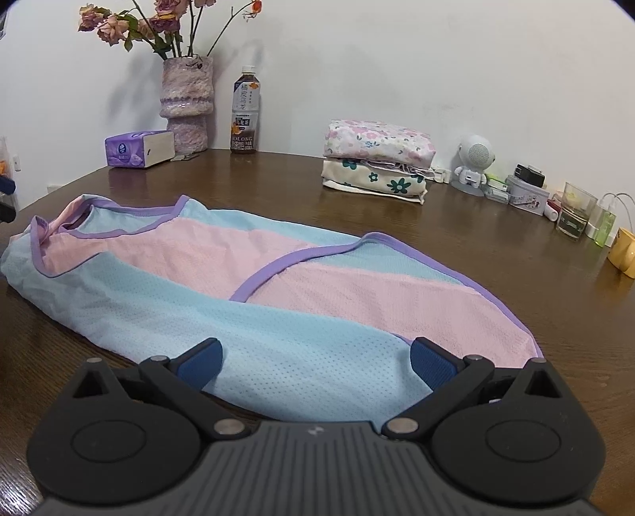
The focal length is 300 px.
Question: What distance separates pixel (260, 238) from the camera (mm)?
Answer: 282 mm.

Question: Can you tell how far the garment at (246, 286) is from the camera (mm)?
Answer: Approximately 224 mm.

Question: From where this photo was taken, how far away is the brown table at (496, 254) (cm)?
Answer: 33.4 cm or so.

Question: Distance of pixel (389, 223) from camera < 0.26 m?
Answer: No

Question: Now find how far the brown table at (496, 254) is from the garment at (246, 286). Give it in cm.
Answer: That's roughly 30.9 cm.

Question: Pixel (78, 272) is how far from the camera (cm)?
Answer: It's roughly 18.9 cm from the lens.

